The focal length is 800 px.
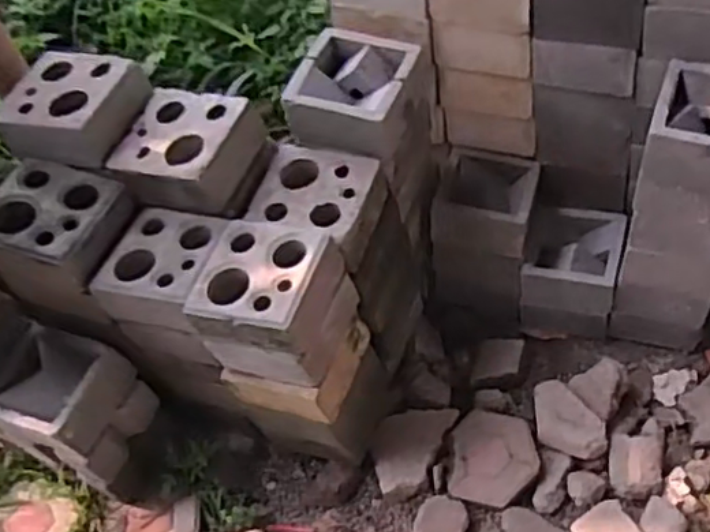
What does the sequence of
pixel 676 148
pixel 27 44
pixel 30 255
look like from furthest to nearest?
pixel 27 44 → pixel 30 255 → pixel 676 148

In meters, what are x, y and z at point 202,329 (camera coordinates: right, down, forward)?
(-0.250, 0.113, 1.402)

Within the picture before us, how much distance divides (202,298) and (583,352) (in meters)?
0.843

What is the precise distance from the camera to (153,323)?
1.469m

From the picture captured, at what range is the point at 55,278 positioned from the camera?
1457 millimetres

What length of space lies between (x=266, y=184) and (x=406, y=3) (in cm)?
42.9

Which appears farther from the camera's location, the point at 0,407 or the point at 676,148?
the point at 0,407

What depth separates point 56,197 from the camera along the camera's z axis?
4.879 ft

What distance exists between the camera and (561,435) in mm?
1566

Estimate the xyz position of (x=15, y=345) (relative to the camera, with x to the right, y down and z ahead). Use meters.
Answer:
(-0.616, 0.158, 1.582)

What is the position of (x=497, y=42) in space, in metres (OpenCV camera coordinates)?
(0.274, -0.410, 1.542)

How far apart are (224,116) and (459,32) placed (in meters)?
0.468

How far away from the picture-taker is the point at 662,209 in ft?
4.640

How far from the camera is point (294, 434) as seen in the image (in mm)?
1581

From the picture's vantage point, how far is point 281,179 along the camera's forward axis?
4.948 feet

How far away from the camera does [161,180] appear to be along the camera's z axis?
1.432m

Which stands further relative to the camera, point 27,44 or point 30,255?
point 27,44

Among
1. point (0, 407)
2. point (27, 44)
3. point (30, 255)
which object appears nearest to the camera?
point (30, 255)

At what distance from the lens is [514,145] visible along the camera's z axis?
1.673 m

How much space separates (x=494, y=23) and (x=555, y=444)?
815 millimetres

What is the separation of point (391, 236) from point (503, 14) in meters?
0.447

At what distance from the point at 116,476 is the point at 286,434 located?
0.340 metres

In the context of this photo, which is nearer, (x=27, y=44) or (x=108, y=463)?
(x=108, y=463)
